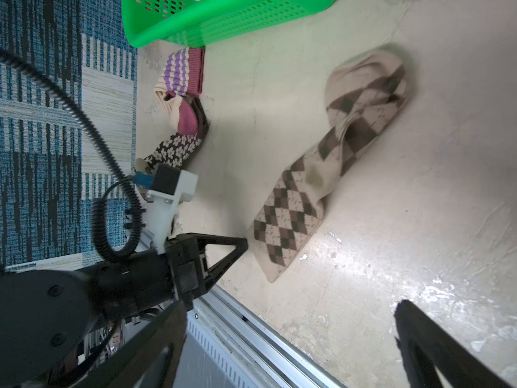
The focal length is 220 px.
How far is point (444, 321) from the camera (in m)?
0.176
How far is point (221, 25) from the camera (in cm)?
27.1
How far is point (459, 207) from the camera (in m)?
0.167
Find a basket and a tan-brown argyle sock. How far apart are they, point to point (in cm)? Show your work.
Basket: at (192, 23), depth ≈ 22.7 cm
Tan-brown argyle sock: at (368, 88), depth ≈ 19.7 cm
Difference across the image ≈ 18.9 cm
Depth difference = 22.7 - 19.7 = 3.0 cm
Distance = √(difference across the image² + depth difference²) = √(18.9² + 3.0²) = 19.1 cm
